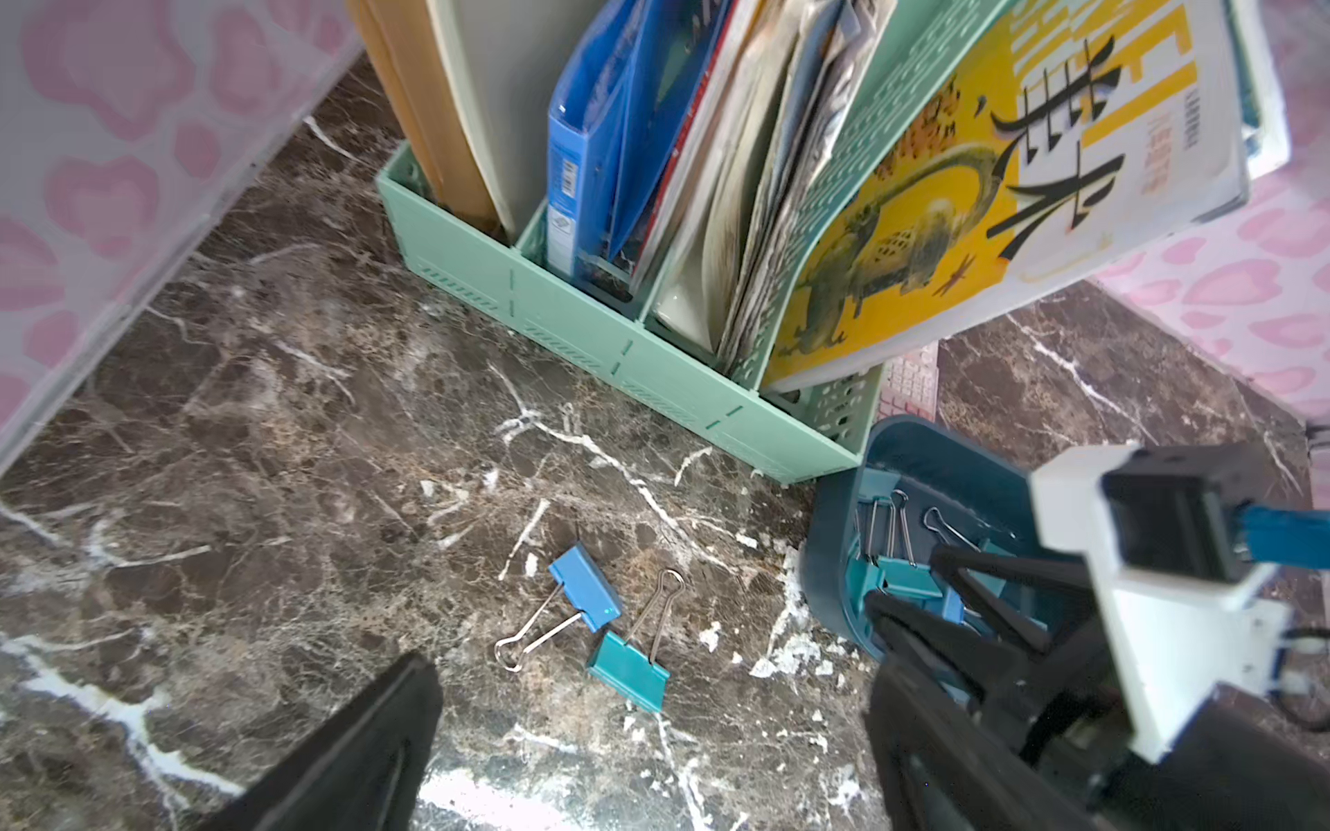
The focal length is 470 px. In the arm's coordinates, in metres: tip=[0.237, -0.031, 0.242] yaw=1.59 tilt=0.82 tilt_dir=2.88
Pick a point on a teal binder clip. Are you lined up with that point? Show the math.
Teal binder clip: pixel (630, 670)
Spot straight below the gripper: (550, 605)
Error right in the image ≈ 0.052 m
Error up in the image ≈ -0.037 m
Image right, in the arm's axes = (cos(yaw), sin(yaw)) = (cos(1.59), sin(1.59)) = (-0.019, 1.000)
Image up, in the arm's axes = (-sin(yaw), cos(yaw)) = (-1.000, -0.019)
Move = error right · image right + error up · image up = 0.052 · (-0.019, 1.000) + (-0.037) · (-1.000, -0.019) = (0.036, 0.053) m
New position = tip + move = (0.237, -0.031) + (0.036, 0.053) = (0.273, 0.022) m
Length of the move = √(0.036² + 0.053²) = 0.064 m
Lined up (within 0.02 m)? 0.064 ≥ 0.02, so no
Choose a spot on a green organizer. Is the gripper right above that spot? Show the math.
Green organizer: pixel (801, 440)
Spot straight below the gripper: (550, 605)
Error right in the image ≈ 0.146 m
Error up in the image ≈ 0.095 m
Image right, in the arm's axes = (cos(yaw), sin(yaw)) = (cos(1.59), sin(1.59)) = (-0.019, 1.000)
Image up, in the arm's axes = (-sin(yaw), cos(yaw)) = (-1.000, -0.019)
Move = error right · image right + error up · image up = 0.146 · (-0.019, 1.000) + 0.095 · (-1.000, -0.019) = (-0.098, 0.144) m
New position = tip + move = (0.237, -0.031) + (-0.098, 0.144) = (0.139, 0.113) m
Length of the move = √((-0.098)² + 0.144²) = 0.174 m
Lined up (within 0.02 m)? 0.174 ≥ 0.02, so no
